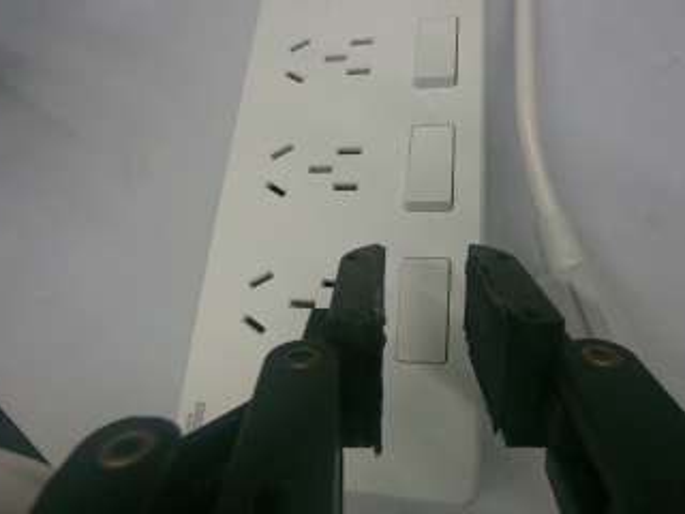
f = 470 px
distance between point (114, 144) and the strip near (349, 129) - 120 mm.
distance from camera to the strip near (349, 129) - 153 mm.
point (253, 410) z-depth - 62 mm.
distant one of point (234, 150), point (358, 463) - Point (234, 150).
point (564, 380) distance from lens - 66 mm.
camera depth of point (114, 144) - 214 mm.
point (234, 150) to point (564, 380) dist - 132 mm.
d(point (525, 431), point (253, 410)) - 44 mm.
